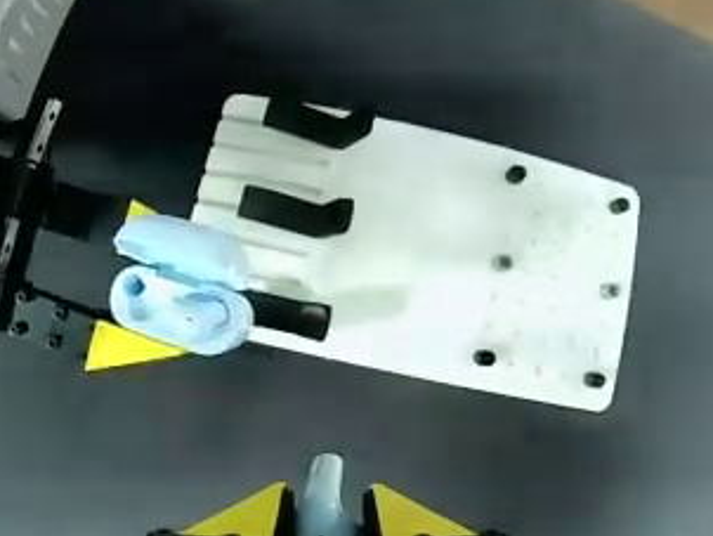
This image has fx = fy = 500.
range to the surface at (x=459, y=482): 30 cm.
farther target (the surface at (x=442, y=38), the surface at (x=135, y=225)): The surface at (x=442, y=38).
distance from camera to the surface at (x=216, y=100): 33 cm.
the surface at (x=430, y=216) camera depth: 31 cm.
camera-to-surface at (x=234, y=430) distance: 30 cm.
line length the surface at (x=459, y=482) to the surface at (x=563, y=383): 9 cm.
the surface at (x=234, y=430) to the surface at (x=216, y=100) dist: 23 cm.
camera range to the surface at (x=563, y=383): 30 cm.
